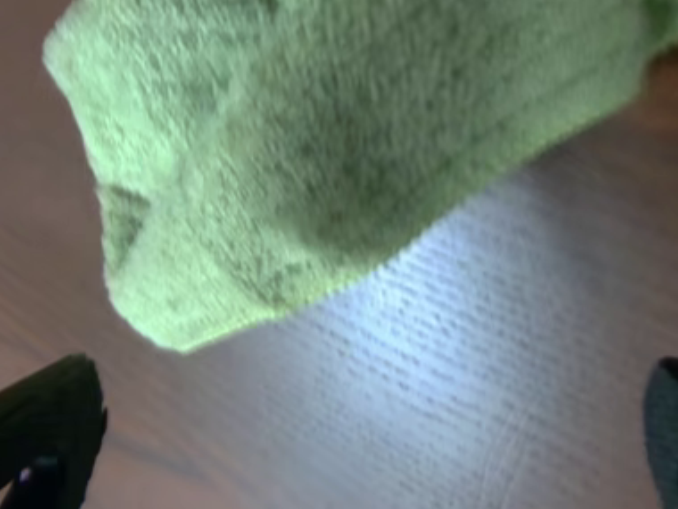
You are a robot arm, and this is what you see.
Q: How far forward along the gripper's axis does the light-green cloth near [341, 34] sit relative to the gripper's fingertips?
A: ~2.6 centimetres
Q: lateral delta fingertips to the light-green cloth
A: left 0.4 centimetres
